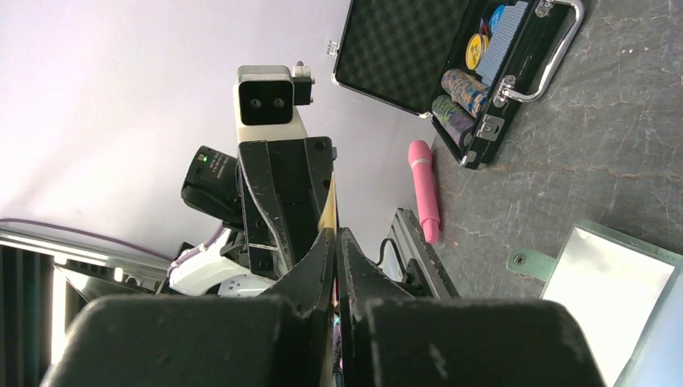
**Question:** What's the depth of the surface at (105, 176) in this frame?
A: 3069 mm
B: 6050 mm
C: 790 mm
D: 1557 mm
**Answer:** C

**Question:** Okay, the surface at (109, 56) versus the surface at (651, 261): which one's closer to the camera?
A: the surface at (109, 56)
B: the surface at (651, 261)
**Answer:** B

**Question:** Which sits further from the lens, the surface at (221, 290) or the surface at (422, 318)?
A: the surface at (422, 318)
B: the surface at (221, 290)
**Answer:** B

**Question:** Quick one: the surface at (127, 283) or the surface at (650, 260), which is farther out from the camera?
A: the surface at (650, 260)
B: the surface at (127, 283)
**Answer:** B

